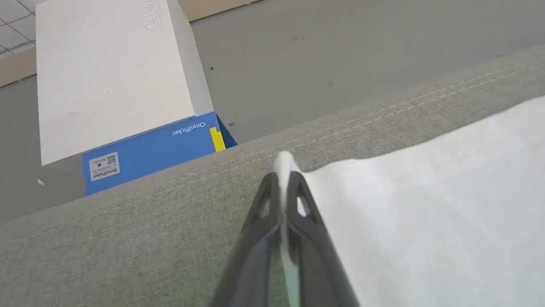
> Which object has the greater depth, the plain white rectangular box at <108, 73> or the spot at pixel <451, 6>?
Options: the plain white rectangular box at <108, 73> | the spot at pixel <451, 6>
the spot at pixel <451, 6>
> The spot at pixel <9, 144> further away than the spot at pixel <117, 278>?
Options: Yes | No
Yes
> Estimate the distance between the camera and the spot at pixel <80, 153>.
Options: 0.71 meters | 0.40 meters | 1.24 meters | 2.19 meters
0.40 meters
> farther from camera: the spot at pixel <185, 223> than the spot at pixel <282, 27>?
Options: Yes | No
No
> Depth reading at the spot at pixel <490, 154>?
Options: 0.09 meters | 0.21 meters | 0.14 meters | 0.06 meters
0.14 meters
